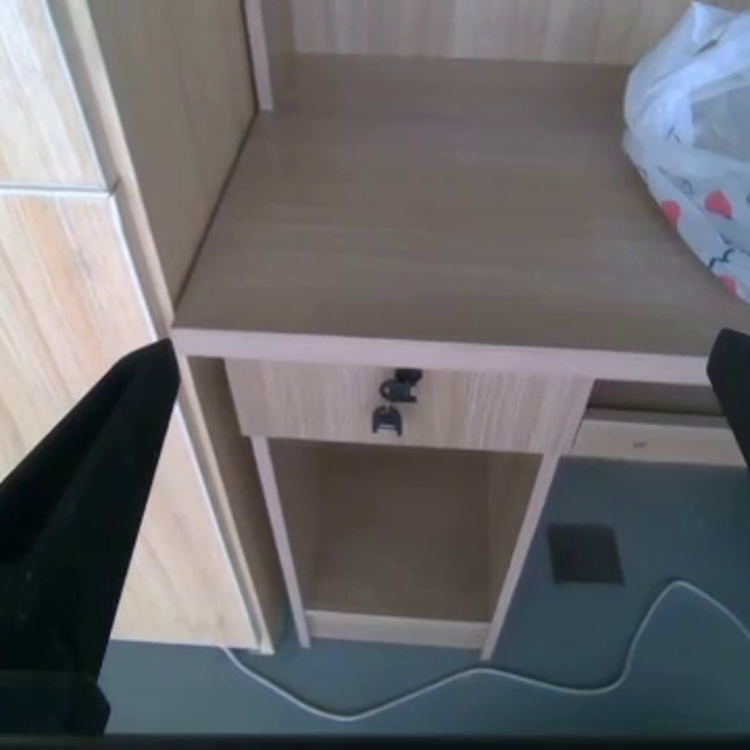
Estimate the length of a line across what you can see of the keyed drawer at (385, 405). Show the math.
Physical size ≈ 28.8 cm
Edges: (234, 397), (579, 416)
Size in pixels = √((579 - 234)² + (416 - 397)²) = 346 px
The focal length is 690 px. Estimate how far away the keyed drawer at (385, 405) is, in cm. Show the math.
Depth = focal length × physical size / size in pixels = 690 × 28.8 / 346 = 57.4 cm
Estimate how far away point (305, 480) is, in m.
0.868
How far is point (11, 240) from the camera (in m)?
0.451
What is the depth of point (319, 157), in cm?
64.6
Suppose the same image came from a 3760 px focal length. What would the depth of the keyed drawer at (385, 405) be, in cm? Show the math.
Depth = focal length × physical size / size in pixels = 3760 × 28.8 / 346 = 313.0 cm
